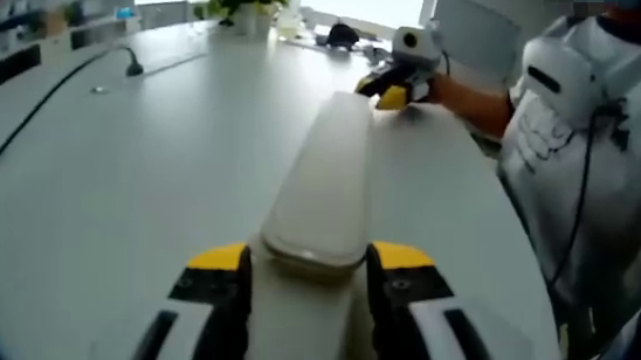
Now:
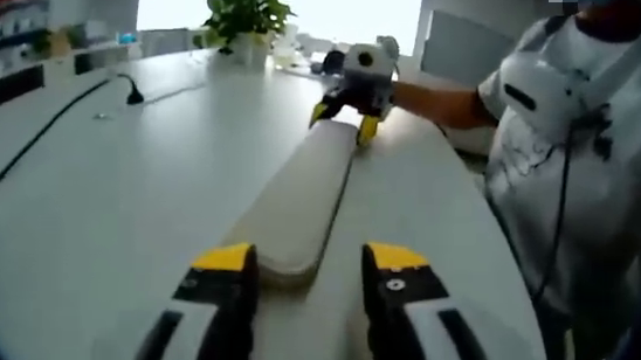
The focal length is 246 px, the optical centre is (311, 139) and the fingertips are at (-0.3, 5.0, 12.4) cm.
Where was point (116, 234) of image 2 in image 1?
[113, 221]
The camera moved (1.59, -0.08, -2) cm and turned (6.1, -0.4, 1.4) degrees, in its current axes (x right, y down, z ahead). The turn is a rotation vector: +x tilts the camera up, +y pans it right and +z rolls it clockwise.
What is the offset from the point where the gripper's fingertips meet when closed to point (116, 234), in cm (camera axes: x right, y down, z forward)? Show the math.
Match in image 1: (113, 221)
Lens distortion: too large to triangulate
Depth by eye ≈ 13.3 cm
Right of the camera ≈ -15.0 cm
Down from the camera ≈ 7.3 cm
Offset = (right, down, depth) - fingertips = (-15.0, 7.3, 13.3) - (-0.3, 5.0, 12.4) = (-14.7, 2.3, 0.9) cm
Is that point where the fingertips would close? no
